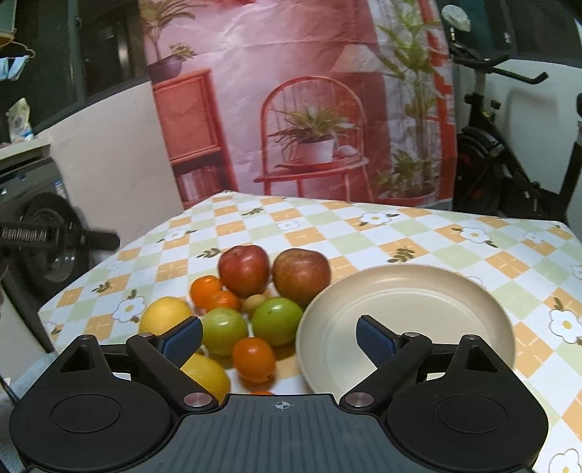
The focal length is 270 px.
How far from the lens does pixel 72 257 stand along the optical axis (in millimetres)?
974

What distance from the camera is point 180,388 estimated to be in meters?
0.058

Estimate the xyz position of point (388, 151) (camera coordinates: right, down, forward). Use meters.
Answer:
(0.414, -0.360, 1.072)

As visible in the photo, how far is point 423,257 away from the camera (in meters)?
0.346

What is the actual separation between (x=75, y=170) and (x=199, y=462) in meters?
1.476

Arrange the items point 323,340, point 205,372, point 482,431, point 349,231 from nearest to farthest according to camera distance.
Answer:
point 482,431 < point 205,372 < point 323,340 < point 349,231

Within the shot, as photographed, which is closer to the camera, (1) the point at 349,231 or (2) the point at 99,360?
(2) the point at 99,360

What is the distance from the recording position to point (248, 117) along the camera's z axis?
893mm

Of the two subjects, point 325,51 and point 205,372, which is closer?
point 205,372

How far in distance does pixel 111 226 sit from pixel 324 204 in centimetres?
115.6

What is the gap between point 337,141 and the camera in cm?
100.6

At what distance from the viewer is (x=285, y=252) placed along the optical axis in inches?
11.75

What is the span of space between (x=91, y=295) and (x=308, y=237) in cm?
39.1

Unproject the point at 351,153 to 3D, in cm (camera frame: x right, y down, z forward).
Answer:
(24.0, -33.2, 103.9)

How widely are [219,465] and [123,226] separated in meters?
1.440

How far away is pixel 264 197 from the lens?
67.3 cm

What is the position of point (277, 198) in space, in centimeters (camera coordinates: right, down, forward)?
(-3.2, -9.0, 65.1)

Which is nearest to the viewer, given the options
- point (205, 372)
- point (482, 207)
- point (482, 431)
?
point (482, 431)

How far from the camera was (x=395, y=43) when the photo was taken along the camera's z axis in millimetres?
870

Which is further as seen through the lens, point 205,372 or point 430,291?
point 430,291

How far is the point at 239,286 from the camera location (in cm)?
29.3

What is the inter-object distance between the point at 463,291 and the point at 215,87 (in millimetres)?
917

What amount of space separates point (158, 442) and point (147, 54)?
105.6 cm
